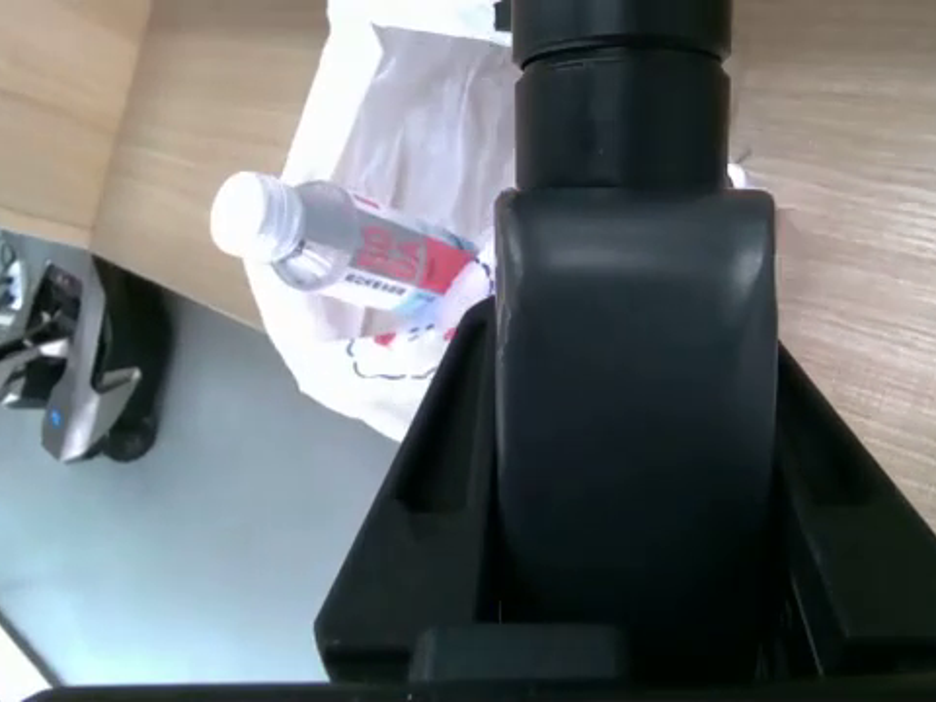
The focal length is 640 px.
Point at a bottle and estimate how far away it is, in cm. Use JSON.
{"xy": [346, 250], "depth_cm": 31.3}
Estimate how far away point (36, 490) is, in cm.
213.3
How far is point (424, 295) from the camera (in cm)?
36.7
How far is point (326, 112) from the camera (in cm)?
48.4
